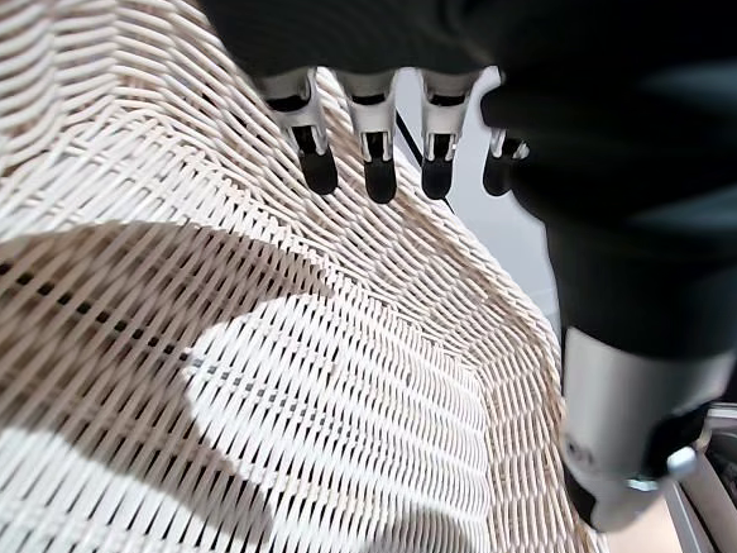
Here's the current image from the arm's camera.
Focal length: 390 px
The surface at (295, 179) from the surface at (324, 491), distance? Give it in cm. Leave out the unit.
14.4

How far away from the viewer does the surface at (324, 491) sit? Give it in cm. Leave out the unit.
16.2

How far does the surface at (295, 179) lie from the point of view of this shot? Give it in cm. Leave out the unit.
20.0

Who's closer to the camera, the surface at (341, 273) or the surface at (449, 348)?
surface at (341, 273)

Can you tell if the surface at (735, 87) is more than 10cm away from the camera?
Nope.

In terms of distance to the camera, which is greater: the surface at (8, 468) or the surface at (221, 252)?
surface at (221, 252)

What's the straight distance from the surface at (449, 348) over to the surface at (341, 273)? Give it in cm. Leave out the unit.
9.7

